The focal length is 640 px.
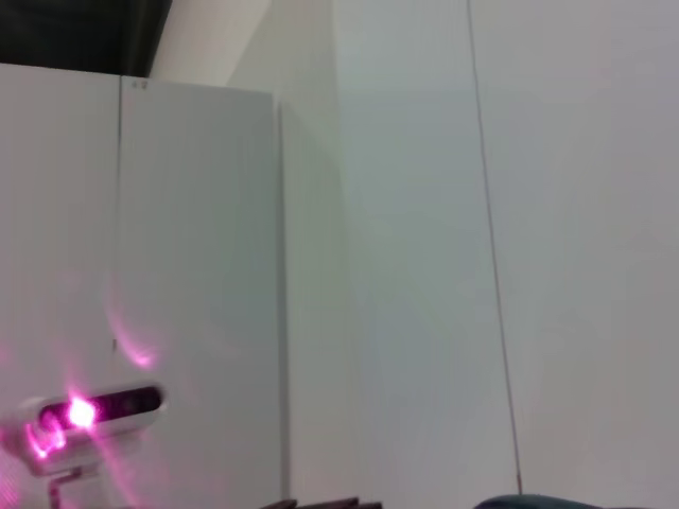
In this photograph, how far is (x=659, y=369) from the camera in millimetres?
557

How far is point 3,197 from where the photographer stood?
1.309 meters

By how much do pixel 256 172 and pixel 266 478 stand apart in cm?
67.6

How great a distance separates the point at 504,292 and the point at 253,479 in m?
0.847

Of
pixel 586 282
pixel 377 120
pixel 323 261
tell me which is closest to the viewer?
pixel 586 282

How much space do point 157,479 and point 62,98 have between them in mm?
821

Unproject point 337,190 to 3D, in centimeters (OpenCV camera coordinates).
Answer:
(-1.6, -12.0, 116.2)

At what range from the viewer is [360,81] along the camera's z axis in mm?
1066

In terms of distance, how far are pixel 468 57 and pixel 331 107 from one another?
425 millimetres

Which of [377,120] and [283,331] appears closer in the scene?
[377,120]

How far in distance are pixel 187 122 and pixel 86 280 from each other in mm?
411

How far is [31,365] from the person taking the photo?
4.179ft

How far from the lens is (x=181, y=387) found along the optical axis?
1352 mm

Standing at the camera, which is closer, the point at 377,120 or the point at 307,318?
the point at 377,120

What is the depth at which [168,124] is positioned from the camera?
1437 mm

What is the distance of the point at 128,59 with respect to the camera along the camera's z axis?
3.173 metres

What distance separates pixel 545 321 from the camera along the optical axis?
0.675 m

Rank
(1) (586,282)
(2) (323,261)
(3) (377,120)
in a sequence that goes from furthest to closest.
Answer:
(2) (323,261), (3) (377,120), (1) (586,282)

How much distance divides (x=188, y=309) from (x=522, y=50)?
92.0 cm

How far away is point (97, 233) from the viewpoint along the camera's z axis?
135.4 centimetres

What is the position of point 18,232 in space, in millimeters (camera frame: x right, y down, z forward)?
(-661, -48, 1308)

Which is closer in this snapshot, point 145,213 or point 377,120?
point 377,120

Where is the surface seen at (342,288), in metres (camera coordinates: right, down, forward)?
(-0.008, 0.058, 1.136)
